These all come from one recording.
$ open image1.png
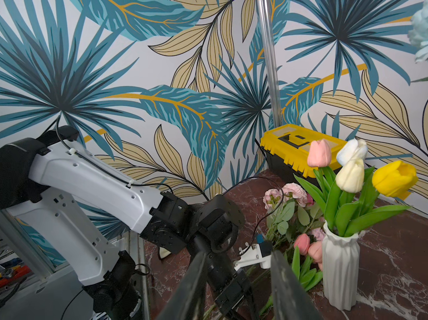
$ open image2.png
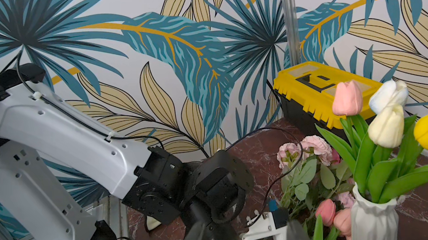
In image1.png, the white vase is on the right.
